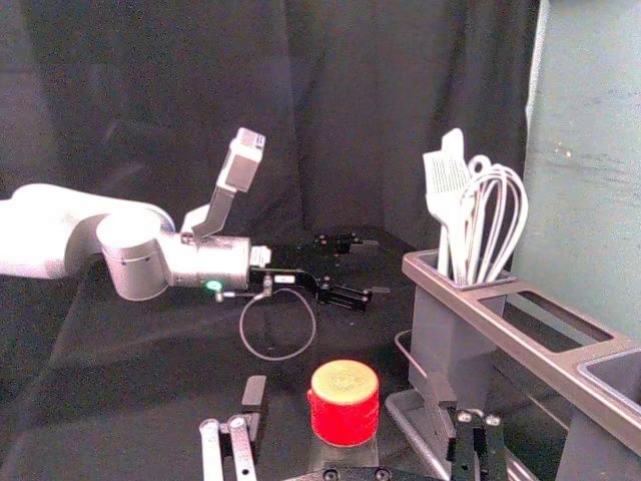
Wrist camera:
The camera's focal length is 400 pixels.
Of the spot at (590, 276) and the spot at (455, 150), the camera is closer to the spot at (455, 150).
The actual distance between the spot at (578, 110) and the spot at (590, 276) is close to 32.1 centimetres.
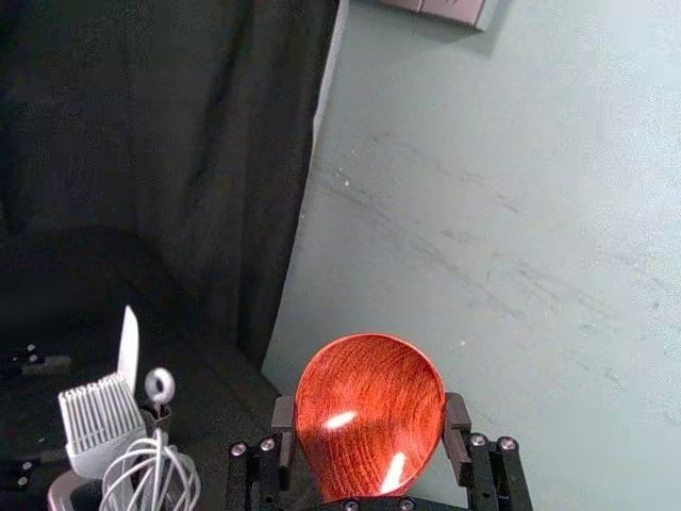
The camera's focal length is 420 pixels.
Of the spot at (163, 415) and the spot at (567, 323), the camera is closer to the spot at (163, 415).
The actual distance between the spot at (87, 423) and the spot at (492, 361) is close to 59.9 centimetres.
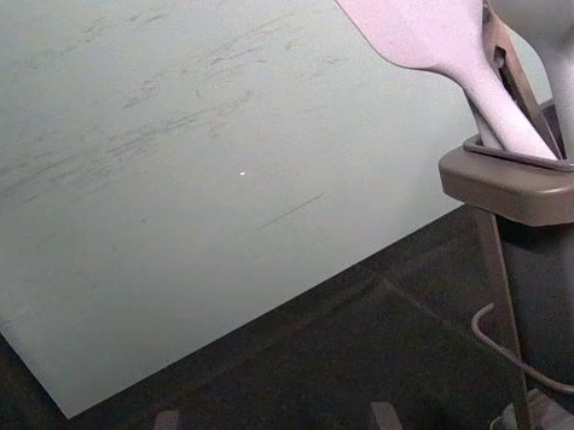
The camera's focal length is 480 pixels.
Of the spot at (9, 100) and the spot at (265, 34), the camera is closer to the spot at (9, 100).
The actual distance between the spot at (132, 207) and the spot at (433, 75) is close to 51.8 centimetres.
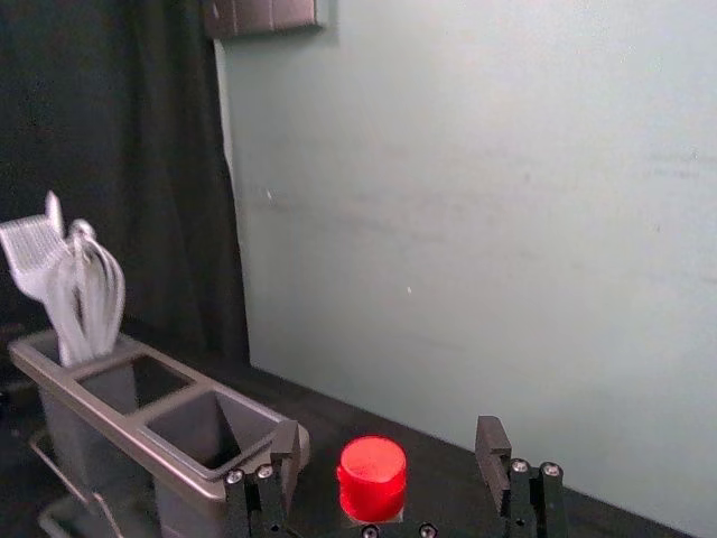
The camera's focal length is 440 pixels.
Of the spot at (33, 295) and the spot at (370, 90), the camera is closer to the spot at (33, 295).
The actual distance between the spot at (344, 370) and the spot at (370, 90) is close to 54.9 centimetres.
